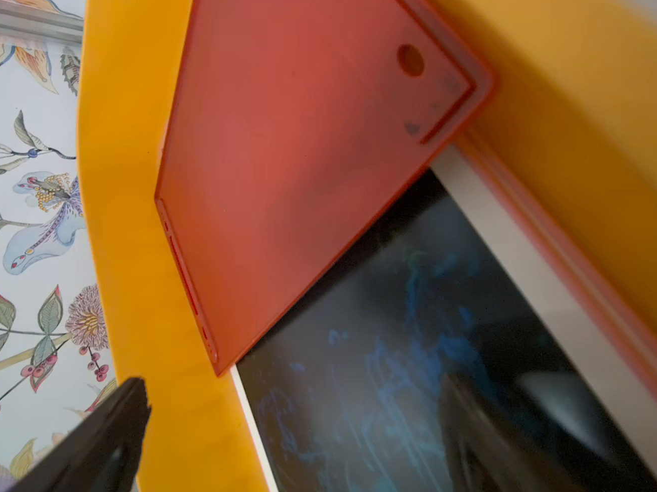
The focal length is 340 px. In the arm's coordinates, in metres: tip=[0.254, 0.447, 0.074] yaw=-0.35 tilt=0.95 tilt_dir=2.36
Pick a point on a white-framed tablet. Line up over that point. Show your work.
White-framed tablet: at (391, 365)
Going straight down, the gripper lands at: (383, 355)
Gap right in the picture ≈ 0.003 m
Gap up in the picture ≈ -0.002 m
Picture right, in the arm's axes = (cos(yaw), sin(yaw)) = (cos(-0.35), sin(-0.35)) = (0.939, -0.343)
Picture up, in the arm's axes = (-sin(yaw), cos(yaw)) = (0.343, 0.939)
Move = gap right × picture right + gap up × picture up = 0.003 × (0.939, -0.343) + (-0.002) × (0.343, 0.939) = (0.002, -0.003) m
Target = tip + move = (0.254, 0.447) + (0.002, -0.003) = (0.256, 0.444) m
Length of the move = √(0.002² + (-0.003)²) = 0.004 m
Lined up before the move (within 0.02 m)? 0.004 < 0.02, so yes
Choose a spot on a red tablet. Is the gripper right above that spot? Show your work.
Red tablet: at (302, 131)
Going straight down, the gripper lands at: (383, 355)
Gap right in the picture ≈ -0.030 m
Gap up in the picture ≈ 0.075 m
Picture right, in the arm's axes = (cos(yaw), sin(yaw)) = (cos(-0.35), sin(-0.35)) = (0.939, -0.343)
Picture up, in the arm's axes = (-sin(yaw), cos(yaw)) = (0.343, 0.939)
Move = gap right × picture right + gap up × picture up = -0.030 × (0.939, -0.343) + 0.075 × (0.343, 0.939) = (-0.002, 0.081) m
Target = tip + move = (0.254, 0.447) + (-0.002, 0.081) = (0.252, 0.528) m
Length of the move = √((-0.002)² + 0.081²) = 0.081 m
Lined up (within 0.02 m)? 0.081 ≥ 0.02, so no
